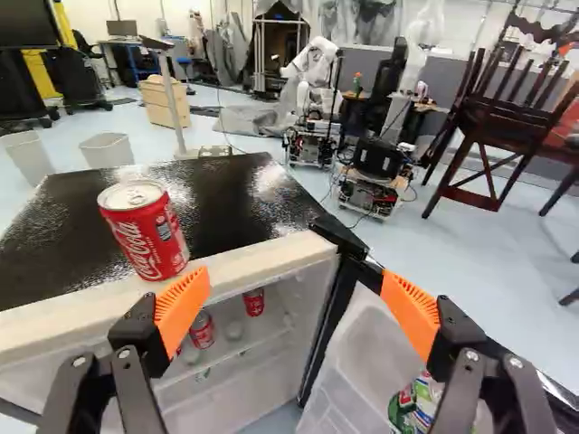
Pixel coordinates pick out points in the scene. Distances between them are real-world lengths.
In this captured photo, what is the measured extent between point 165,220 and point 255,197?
0.661 ft

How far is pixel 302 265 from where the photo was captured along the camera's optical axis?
30.7 cm

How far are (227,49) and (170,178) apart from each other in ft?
26.702

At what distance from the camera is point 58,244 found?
29.4 centimetres

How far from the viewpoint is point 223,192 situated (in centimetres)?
42.2

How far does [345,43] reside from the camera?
293.4 centimetres

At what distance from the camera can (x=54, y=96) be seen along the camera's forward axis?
134.12 inches

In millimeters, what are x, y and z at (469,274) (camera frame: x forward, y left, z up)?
(1404, -1128, -321)

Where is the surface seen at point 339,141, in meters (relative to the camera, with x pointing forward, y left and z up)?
(2.253, -0.439, 0.875)

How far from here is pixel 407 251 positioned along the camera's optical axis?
1524 mm

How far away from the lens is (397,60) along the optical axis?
1.894 m

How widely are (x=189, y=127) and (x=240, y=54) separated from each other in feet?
16.174

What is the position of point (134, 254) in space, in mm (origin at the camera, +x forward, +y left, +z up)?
(231, 175, -31)

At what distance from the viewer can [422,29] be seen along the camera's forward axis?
1313 millimetres

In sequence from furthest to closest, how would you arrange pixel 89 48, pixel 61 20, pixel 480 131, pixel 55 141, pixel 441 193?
pixel 89 48 → pixel 61 20 → pixel 55 141 → pixel 441 193 → pixel 480 131

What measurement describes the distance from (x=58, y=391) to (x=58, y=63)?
5103 mm

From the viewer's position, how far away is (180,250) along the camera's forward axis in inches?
10.24

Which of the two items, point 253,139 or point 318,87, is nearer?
point 318,87

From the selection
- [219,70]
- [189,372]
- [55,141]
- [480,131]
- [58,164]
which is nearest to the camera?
[189,372]

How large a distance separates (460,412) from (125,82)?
311.89 inches

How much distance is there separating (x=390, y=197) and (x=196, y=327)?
4.915 feet

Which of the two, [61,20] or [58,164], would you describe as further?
[61,20]
